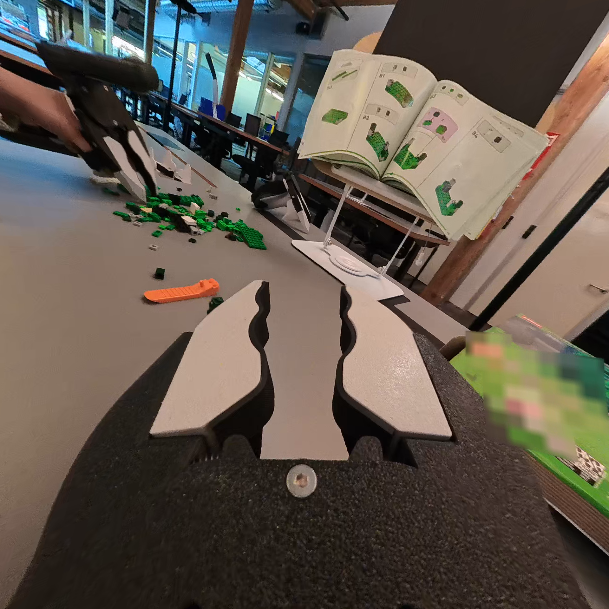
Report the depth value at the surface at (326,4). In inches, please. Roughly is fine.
171
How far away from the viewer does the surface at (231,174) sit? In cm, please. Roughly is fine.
481
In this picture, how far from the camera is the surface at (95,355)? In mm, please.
173
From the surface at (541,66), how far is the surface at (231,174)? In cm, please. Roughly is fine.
519
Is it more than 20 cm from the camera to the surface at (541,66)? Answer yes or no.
yes
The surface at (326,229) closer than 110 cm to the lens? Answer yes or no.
no
